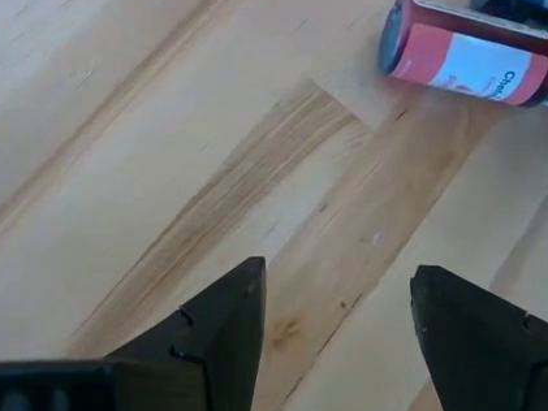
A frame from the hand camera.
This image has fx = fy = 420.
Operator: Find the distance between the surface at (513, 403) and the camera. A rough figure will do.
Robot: 63 mm
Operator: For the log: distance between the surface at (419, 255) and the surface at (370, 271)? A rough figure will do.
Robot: 25 mm
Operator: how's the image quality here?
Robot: a bit soft, but evenly lit
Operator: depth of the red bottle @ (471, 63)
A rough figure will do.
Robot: 173 mm
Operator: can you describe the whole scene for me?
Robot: the view looks down on a pale wooden surface made of joined planks with visible grain and a few knots. two dark gripper fingers come in from the bottom, spread apart with nothing between them. a small bottle with a reddish label is partly cut off at the upper right.
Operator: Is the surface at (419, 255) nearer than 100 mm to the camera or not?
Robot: no
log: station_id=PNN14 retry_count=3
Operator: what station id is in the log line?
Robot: PNN14
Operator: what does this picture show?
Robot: a robot gripper's two black fingers over a light wooden surface, with a small bottle with a red and white label lying on its side in the top right corner.
